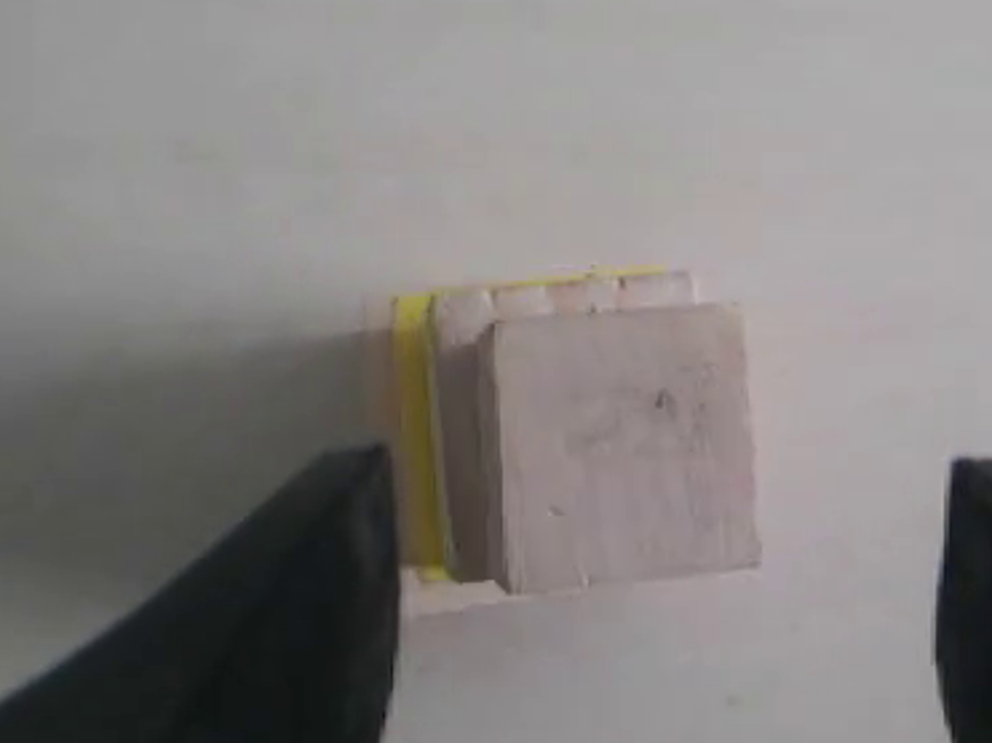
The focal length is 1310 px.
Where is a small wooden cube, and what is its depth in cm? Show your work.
Pixel: (613, 412)
Opposite edges: (481, 459), (750, 437)
Size in the image = √((750 − 481)² + (459 − 437)²) = 270 px
True size ≈ 4.1 cm
Depth = focal length × true size ÷ size in the image = 1310 × 4.1 ÷ 270 = 19.9 cm
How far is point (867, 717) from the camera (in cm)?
42.2
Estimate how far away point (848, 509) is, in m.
0.435
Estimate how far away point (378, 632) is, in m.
0.111
